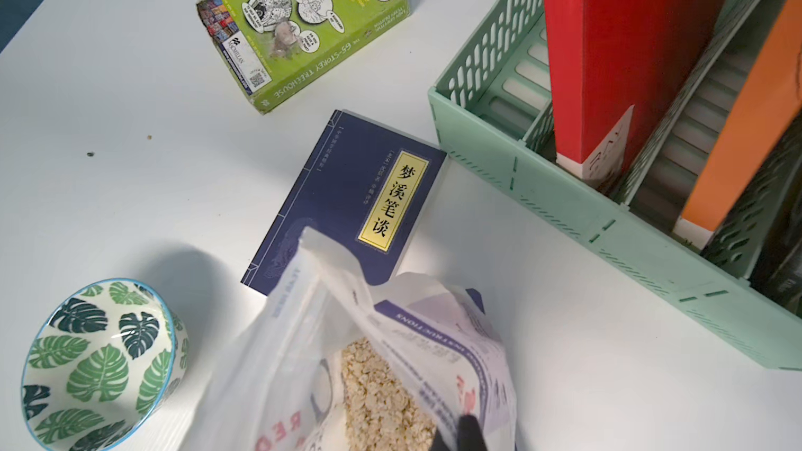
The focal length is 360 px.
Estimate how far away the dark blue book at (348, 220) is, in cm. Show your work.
Real size ≈ 13.1 cm
Edges: (291, 189), (403, 250)
Size in pixels = √((403 − 291)² + (250 − 189)²) = 128 px
Distance from the camera = focal length × real size / size in pixels = 360 × 13.1 / 128 = 36.8 cm
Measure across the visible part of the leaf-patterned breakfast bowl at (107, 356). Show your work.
Real size ≈ 10.7 cm
Edges: (48, 318), (147, 417)
Size in pixels = √((147 − 48)² + (417 − 318)²) = 140 px
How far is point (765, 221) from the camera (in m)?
0.23
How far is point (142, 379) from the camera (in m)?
0.31
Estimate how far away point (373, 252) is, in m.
0.34
